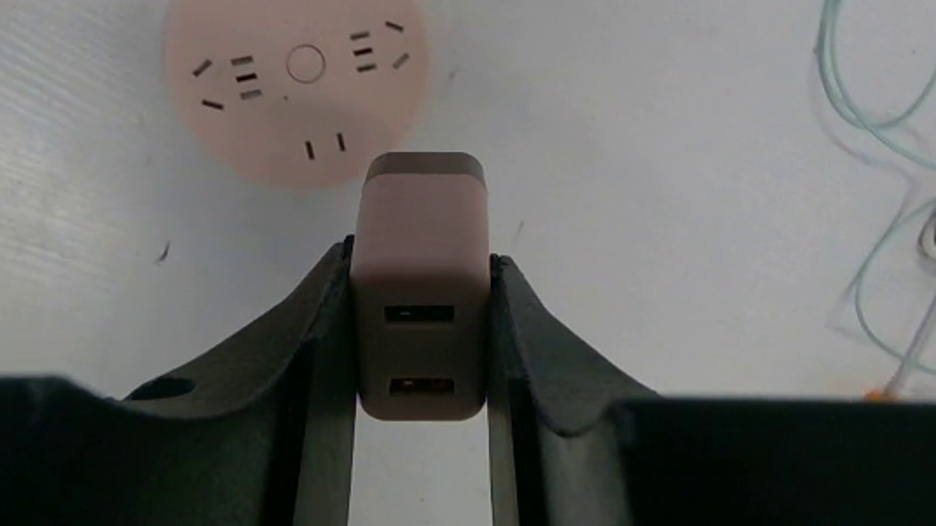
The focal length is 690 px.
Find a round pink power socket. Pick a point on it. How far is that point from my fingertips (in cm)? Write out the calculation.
Where the fingertips would meet: at (431, 265), depth ≈ 14.9 cm
Round pink power socket: at (295, 30), depth ≈ 25.6 cm
Ahead = object depth - fingertip depth = 25.6 - 14.9 = 10.7 cm
Right of the fingertips ≈ -5.5 cm
Down from the fingertips ≈ -7.5 cm
Distance = √(ahead² + right² + down²) = √(10.7² + (-5.5)² + (-7.5)²) = 14.2 cm
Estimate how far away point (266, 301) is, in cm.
30.8
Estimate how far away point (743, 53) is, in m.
0.374
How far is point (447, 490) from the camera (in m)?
0.375
